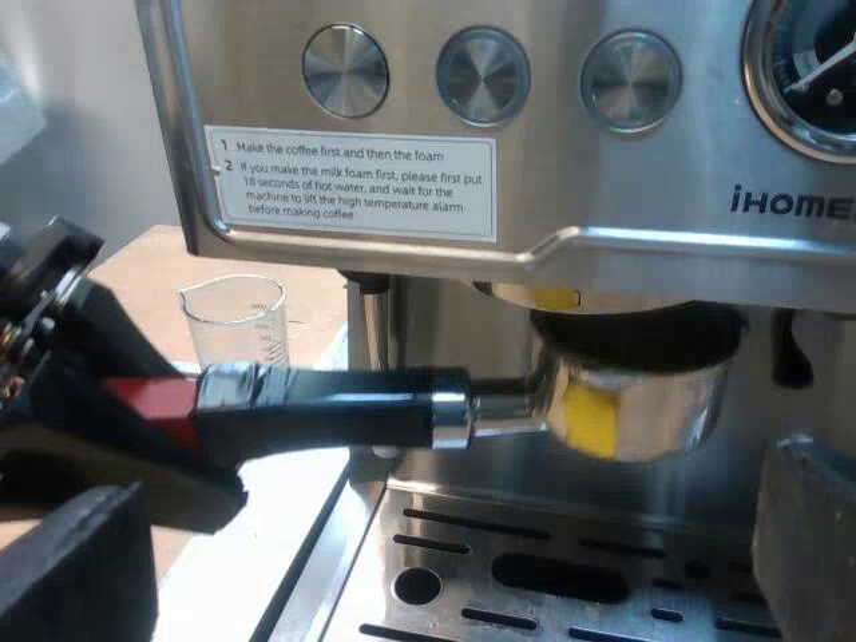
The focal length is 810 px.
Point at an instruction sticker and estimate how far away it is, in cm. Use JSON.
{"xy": [351, 183], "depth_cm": 19.4}
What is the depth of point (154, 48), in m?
0.186
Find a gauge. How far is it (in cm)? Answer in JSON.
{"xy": [809, 68], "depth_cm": 16.1}
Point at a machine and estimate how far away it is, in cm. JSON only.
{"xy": [602, 201], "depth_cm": 18.2}
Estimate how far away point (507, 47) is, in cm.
17.1
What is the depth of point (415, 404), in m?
0.241
